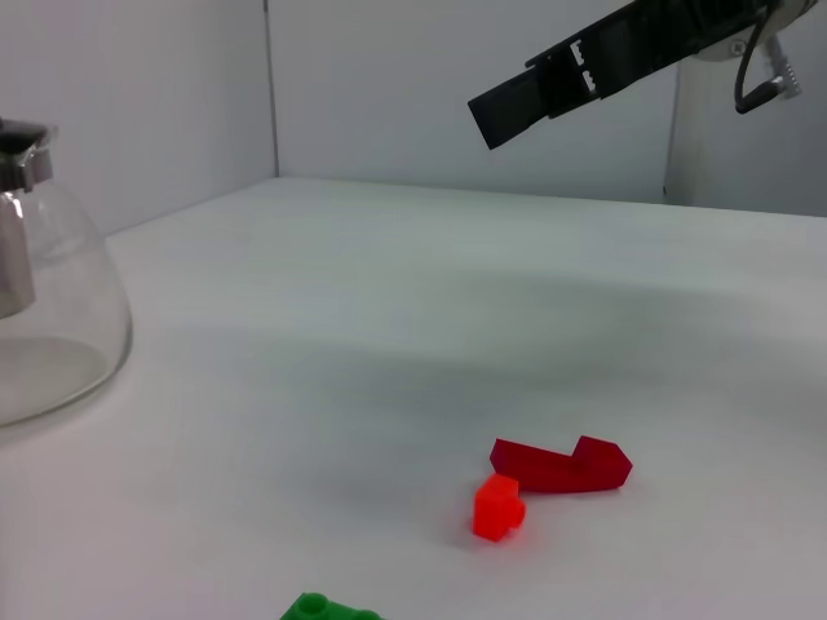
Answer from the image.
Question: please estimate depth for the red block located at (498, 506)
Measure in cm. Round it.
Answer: Around 26 centimetres.

